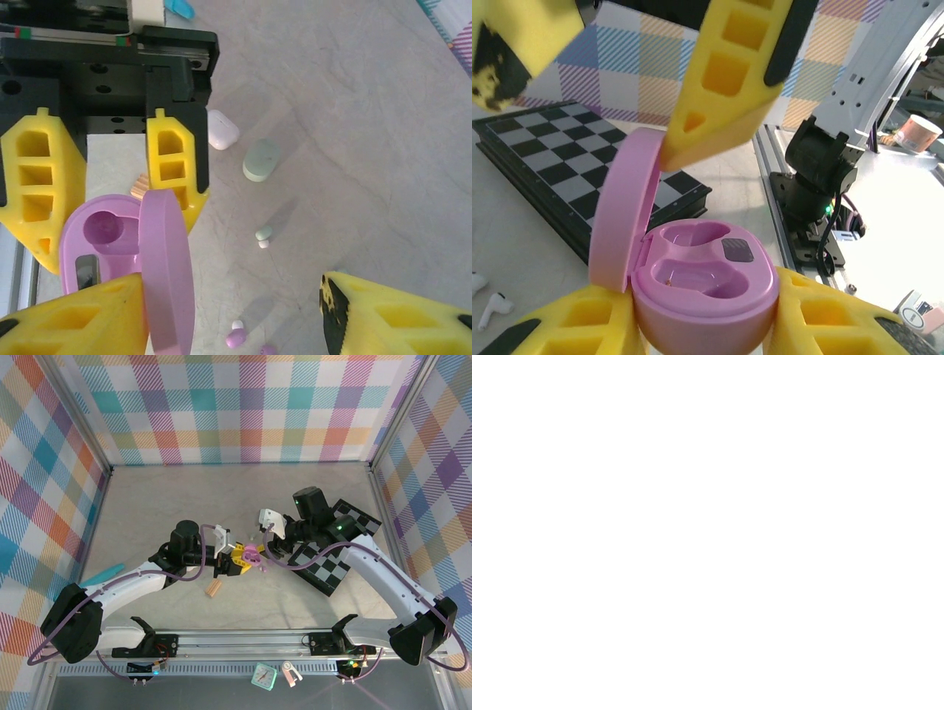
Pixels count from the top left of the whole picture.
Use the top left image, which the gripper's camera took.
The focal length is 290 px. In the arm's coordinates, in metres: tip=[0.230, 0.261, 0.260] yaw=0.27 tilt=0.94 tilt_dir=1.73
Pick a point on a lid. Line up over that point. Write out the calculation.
Lid: at (166, 273)
Spot straight below the gripper: (203, 314)
Gap right in the picture ≈ -0.022 m
Gap up in the picture ≈ 0.003 m
Picture right, in the arm's axes = (cos(yaw), sin(yaw)) = (cos(0.27), sin(0.27)) = (0.964, 0.267)
Picture up, in the arm's axes = (-sin(yaw), cos(yaw)) = (-0.267, 0.964)
Move = gap right × picture right + gap up × picture up = -0.022 × (0.964, 0.267) + 0.003 × (-0.267, 0.964) = (-0.022, -0.003) m
New position = tip + move = (0.230, 0.261) + (-0.022, -0.003) = (0.208, 0.258) m
Distance to move = √((-0.022)² + (-0.003)²) = 0.022 m
Lined up before the move (within 0.02 m)? 0.022 ≥ 0.02, so no
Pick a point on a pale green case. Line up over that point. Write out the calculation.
Pale green case: at (260, 159)
Spot straight below the gripper: (203, 314)
Gap right in the picture ≈ 0.065 m
Gap up in the picture ≈ 0.182 m
Picture right, in the arm's axes = (cos(yaw), sin(yaw)) = (cos(0.27), sin(0.27)) = (0.964, 0.267)
Picture up, in the arm's axes = (-sin(yaw), cos(yaw)) = (-0.267, 0.964)
Move = gap right × picture right + gap up × picture up = 0.065 × (0.964, 0.267) + 0.182 × (-0.267, 0.964) = (0.014, 0.193) m
New position = tip + move = (0.230, 0.261) + (0.014, 0.193) = (0.244, 0.454) m
Distance to move = √(0.014² + 0.193²) = 0.194 m
Lined up before the move (within 0.02 m)? 0.194 ≥ 0.02, so no
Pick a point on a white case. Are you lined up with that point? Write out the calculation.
White case: at (221, 129)
Spot straight below the gripper: (203, 314)
Gap right in the picture ≈ 0.014 m
Gap up in the picture ≈ 0.228 m
Picture right, in the arm's axes = (cos(yaw), sin(yaw)) = (cos(0.27), sin(0.27)) = (0.964, 0.267)
Picture up, in the arm's axes = (-sin(yaw), cos(yaw)) = (-0.267, 0.964)
Move = gap right × picture right + gap up × picture up = 0.014 × (0.964, 0.267) + 0.228 × (-0.267, 0.964) = (-0.047, 0.224) m
New position = tip + move = (0.230, 0.261) + (-0.047, 0.224) = (0.183, 0.485) m
Distance to move = √((-0.047)² + 0.224²) = 0.229 m
Lined up (within 0.02 m)? 0.229 ≥ 0.02, so no
